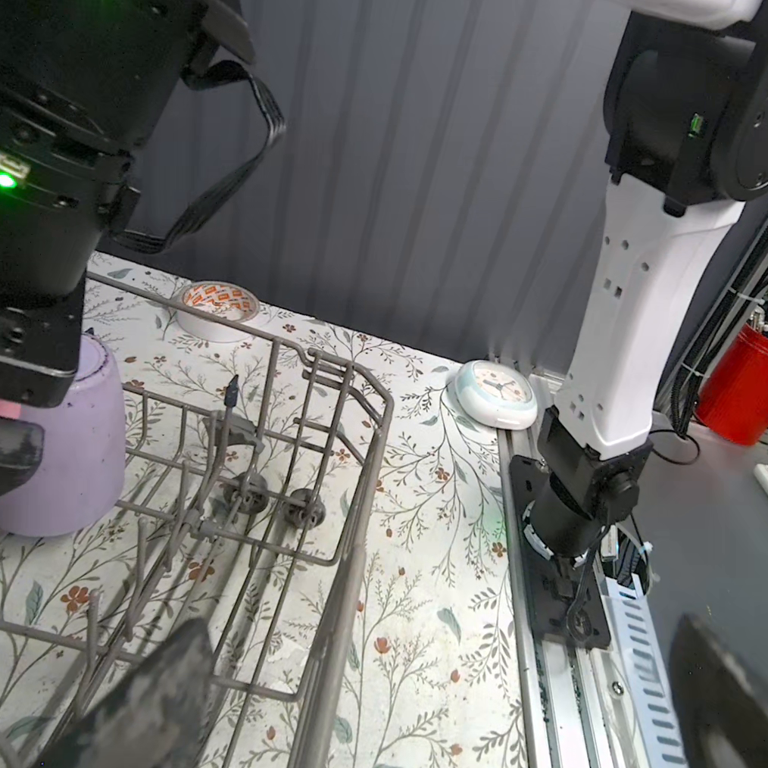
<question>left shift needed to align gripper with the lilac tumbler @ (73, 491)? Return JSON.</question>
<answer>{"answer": true}</answer>
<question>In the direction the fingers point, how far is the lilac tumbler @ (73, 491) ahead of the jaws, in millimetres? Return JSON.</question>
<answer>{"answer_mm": 183}</answer>
